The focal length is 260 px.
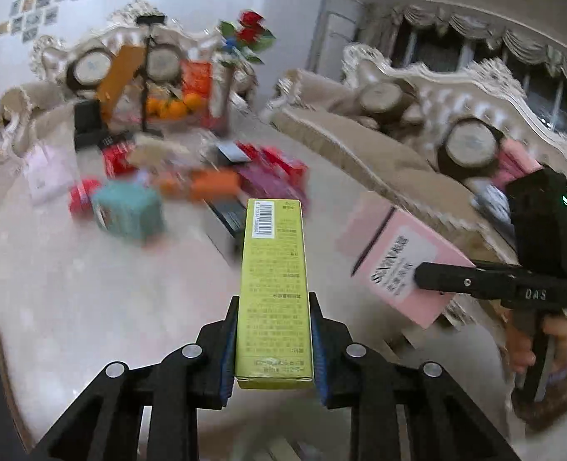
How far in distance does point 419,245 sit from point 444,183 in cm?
91.5

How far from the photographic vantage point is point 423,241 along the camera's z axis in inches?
6.10

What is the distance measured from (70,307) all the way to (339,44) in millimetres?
3760

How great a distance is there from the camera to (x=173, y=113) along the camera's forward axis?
589 mm

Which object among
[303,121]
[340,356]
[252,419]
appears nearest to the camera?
[340,356]

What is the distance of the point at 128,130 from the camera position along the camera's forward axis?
21.47 inches

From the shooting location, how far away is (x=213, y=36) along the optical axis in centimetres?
158.8

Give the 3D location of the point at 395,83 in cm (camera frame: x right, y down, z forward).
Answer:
(72.3, -94.5, 133.2)

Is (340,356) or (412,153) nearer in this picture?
(340,356)

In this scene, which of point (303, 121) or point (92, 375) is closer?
point (92, 375)

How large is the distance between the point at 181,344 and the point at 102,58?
1.979m

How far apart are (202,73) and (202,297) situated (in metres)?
0.741

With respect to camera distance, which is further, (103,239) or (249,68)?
(249,68)

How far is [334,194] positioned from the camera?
1.542 feet

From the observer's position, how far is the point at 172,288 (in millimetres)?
226

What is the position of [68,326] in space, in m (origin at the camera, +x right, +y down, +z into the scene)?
(-0.191, 0.083, 0.155)

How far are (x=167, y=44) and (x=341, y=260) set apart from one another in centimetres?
201.1

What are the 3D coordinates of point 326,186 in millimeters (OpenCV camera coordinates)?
(84, -87, 495)

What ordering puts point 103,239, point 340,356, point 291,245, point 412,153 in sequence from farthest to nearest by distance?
1. point 412,153
2. point 103,239
3. point 291,245
4. point 340,356

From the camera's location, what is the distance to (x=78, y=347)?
145 mm

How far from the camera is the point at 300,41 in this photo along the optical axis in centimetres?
249.4

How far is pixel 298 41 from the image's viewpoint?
2.488 meters

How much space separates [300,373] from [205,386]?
0.106 ft
